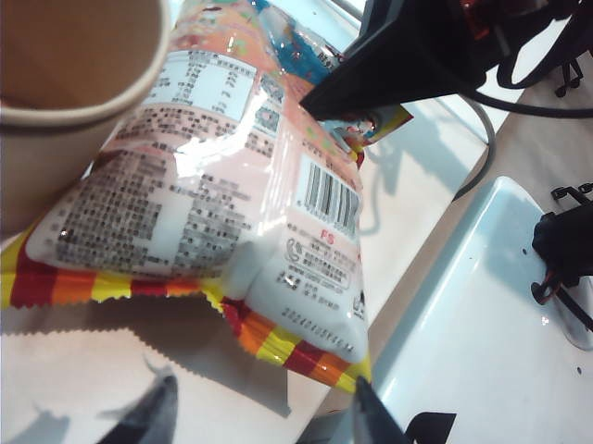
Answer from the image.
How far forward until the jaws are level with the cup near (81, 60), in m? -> Roughly 0.085 metres.
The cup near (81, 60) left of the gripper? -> yes
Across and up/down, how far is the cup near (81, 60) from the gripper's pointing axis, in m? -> 0.067 metres to the left, then 0.058 metres up.
